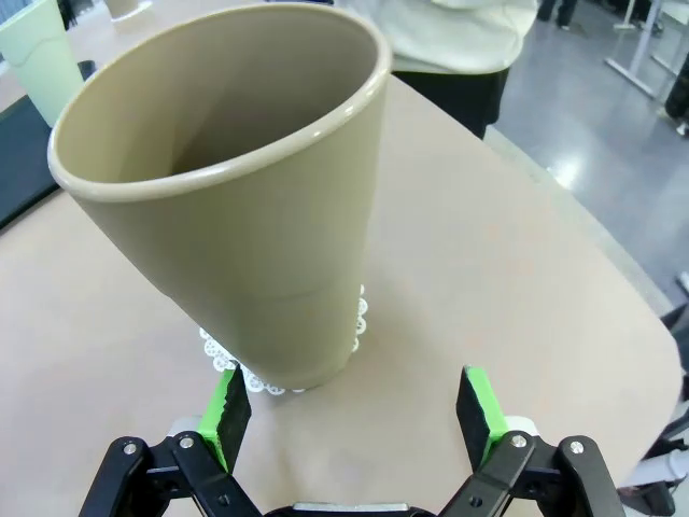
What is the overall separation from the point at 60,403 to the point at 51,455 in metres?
0.035

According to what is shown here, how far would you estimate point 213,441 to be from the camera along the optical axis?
0.321ft

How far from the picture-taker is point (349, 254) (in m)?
0.106

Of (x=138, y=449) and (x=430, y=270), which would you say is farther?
(x=430, y=270)

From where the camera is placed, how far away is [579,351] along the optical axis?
0.632 feet

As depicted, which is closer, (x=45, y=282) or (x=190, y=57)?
(x=190, y=57)

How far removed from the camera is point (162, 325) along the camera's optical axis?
0.216 m

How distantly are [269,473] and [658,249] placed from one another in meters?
1.730

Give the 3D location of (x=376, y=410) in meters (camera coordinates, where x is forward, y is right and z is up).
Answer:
(0.185, 0.014, -0.072)

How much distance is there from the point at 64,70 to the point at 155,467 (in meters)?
0.454

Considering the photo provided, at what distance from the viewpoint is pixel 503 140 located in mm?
1620

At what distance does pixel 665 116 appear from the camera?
5.887 ft

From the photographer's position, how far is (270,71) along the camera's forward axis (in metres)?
0.113

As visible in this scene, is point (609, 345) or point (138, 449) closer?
point (138, 449)

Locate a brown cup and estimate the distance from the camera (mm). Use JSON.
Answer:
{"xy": [248, 193], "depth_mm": 63}

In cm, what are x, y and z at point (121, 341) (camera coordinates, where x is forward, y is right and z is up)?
(21.1, -14.1, -4.7)

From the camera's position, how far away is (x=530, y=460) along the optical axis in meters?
0.084

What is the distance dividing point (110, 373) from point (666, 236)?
1.894m
